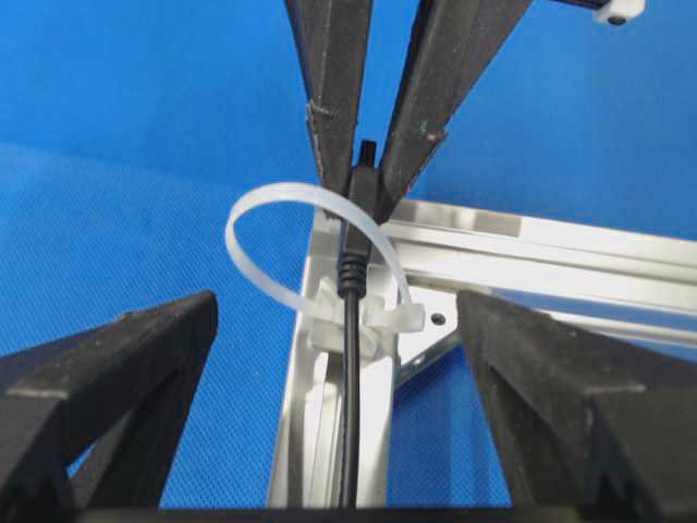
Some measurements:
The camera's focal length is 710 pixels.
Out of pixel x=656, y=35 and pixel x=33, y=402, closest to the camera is pixel x=33, y=402.
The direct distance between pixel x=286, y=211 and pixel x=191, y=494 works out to 0.097 m.
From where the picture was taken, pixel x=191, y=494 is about 0.190 m away.
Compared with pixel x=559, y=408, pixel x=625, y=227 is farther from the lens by 0.147 m.
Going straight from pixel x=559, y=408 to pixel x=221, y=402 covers 0.123 m.
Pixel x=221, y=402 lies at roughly 0.204 m from the camera.
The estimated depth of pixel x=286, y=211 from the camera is 0.240 m.
